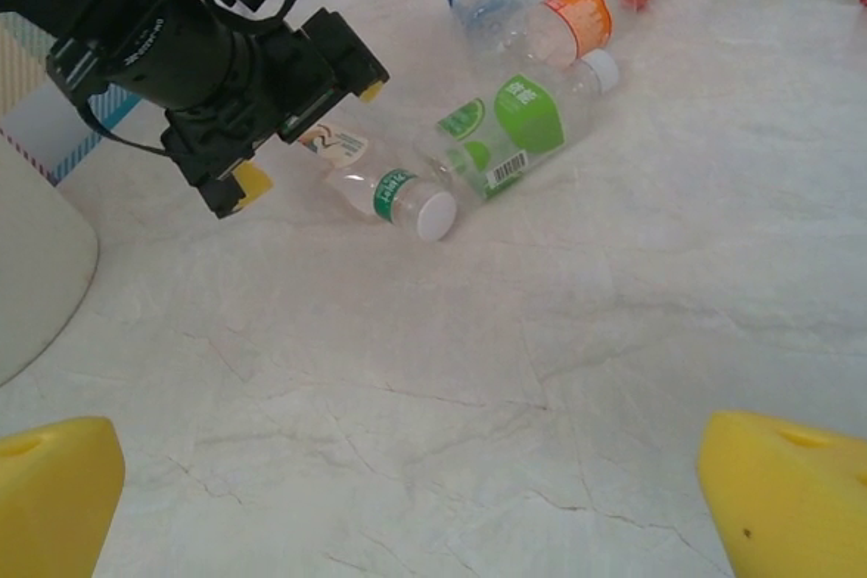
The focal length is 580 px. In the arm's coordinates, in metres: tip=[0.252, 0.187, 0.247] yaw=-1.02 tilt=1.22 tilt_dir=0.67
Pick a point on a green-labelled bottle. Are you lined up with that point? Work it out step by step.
Green-labelled bottle: at (516, 127)
Spot straight below the gripper: below the image
Error right in the image ≈ 0.024 m
Error up in the image ≈ 0.288 m
Image right, in the arm's axes = (cos(yaw), sin(yaw)) = (cos(-1.02), sin(-1.02)) = (0.523, -0.852)
Image up, in the arm's axes = (-sin(yaw), cos(yaw)) = (0.852, 0.523)
Move = error right · image right + error up · image up = 0.024 · (0.523, -0.852) + 0.288 · (0.852, 0.523) = (0.258, 0.130) m
Target = tip + move = (0.252, 0.187) + (0.258, 0.130) = (0.510, 0.317) m
Distance to move = √(0.258² + 0.130²) = 0.289 m
Lined up (within 0.02 m)? 0.289 ≥ 0.02, so no
